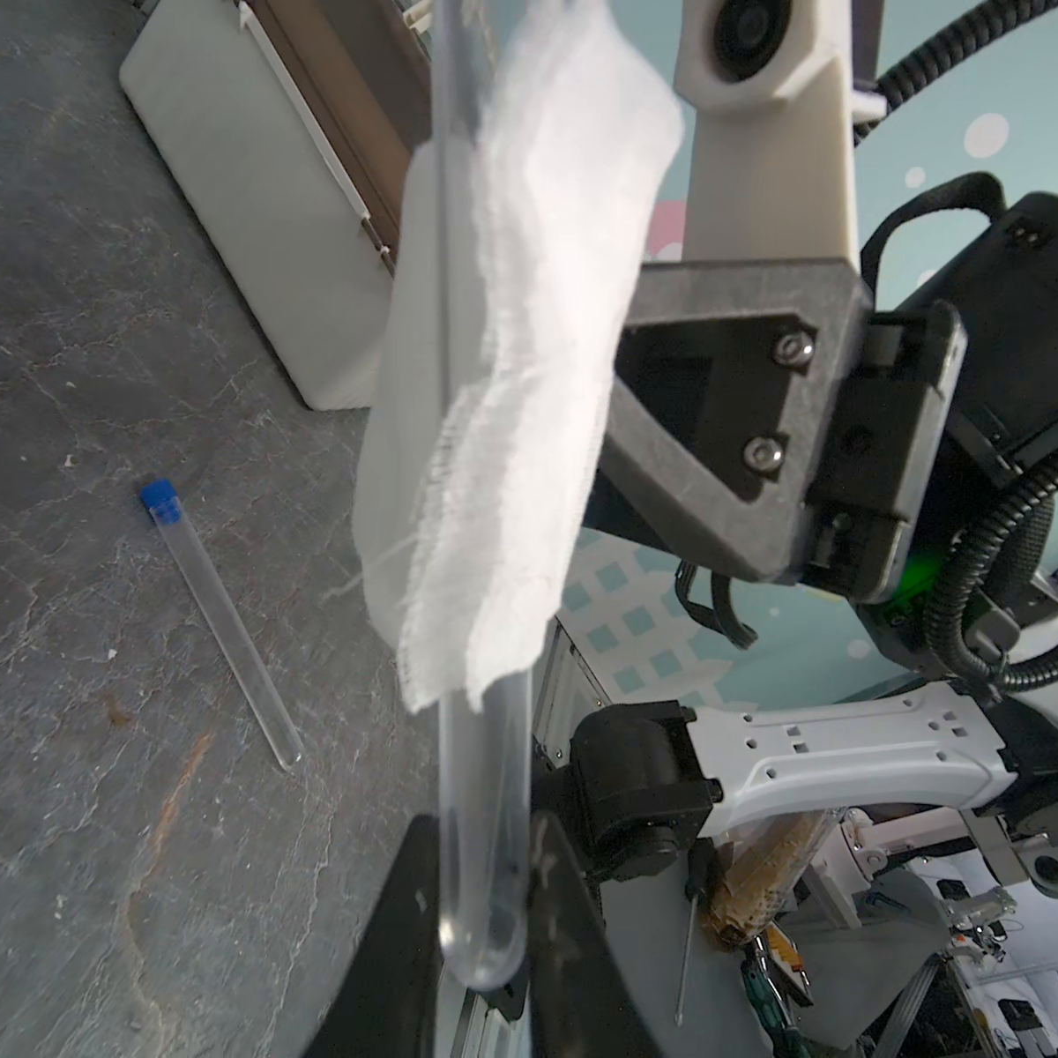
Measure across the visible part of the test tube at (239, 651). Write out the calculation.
Physical size ≈ 15.8 cm
Opposite edges: (152, 483), (298, 763)
Apparent size = √((298 − 152)² + (763 − 483)²) = 316 px
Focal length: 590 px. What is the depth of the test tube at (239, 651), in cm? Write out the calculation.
Depth = focal length × physical size / apparent size = 590 × 15.8 / 316 = 29.5 cm
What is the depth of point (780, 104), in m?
0.125
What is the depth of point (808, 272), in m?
0.111
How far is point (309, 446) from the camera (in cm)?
46.1
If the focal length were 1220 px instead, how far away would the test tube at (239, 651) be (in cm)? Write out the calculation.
Depth = focal length × physical size / apparent size = 1220 × 15.8 / 316 = 61.0 cm
